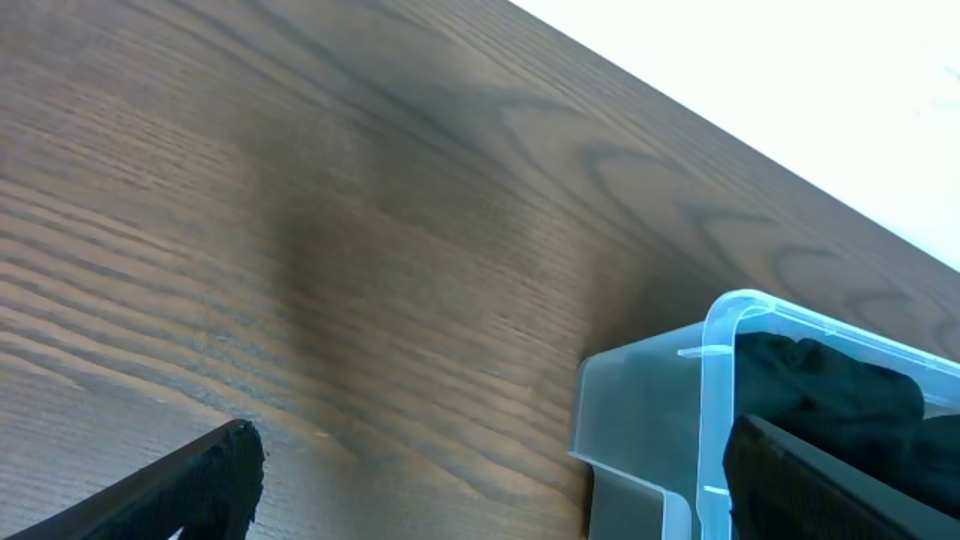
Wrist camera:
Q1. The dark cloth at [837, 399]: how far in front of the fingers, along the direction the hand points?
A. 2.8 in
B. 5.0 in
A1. B.

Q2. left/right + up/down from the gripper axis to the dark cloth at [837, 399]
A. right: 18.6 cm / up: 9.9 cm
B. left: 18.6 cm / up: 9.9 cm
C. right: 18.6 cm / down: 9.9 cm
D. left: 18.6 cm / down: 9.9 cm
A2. C.

